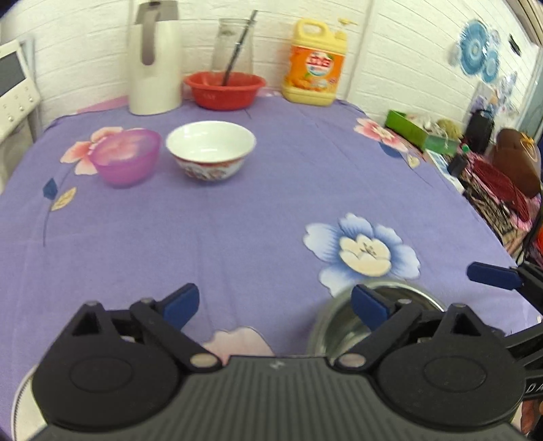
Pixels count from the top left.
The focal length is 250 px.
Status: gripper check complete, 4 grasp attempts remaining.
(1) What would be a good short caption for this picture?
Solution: Robot gripper over a flowery tablecloth
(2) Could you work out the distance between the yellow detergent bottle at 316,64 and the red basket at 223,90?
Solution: 0.265 meters
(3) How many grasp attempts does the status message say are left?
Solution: There are 4 grasp attempts remaining.
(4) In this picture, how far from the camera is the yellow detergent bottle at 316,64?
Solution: 0.541 meters
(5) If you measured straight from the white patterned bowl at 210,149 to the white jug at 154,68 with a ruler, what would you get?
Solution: 0.254 meters
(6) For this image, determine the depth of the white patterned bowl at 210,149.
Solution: 0.342 meters
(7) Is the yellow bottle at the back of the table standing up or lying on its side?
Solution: Standing upright
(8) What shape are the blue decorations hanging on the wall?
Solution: The blue wall decorations are round.
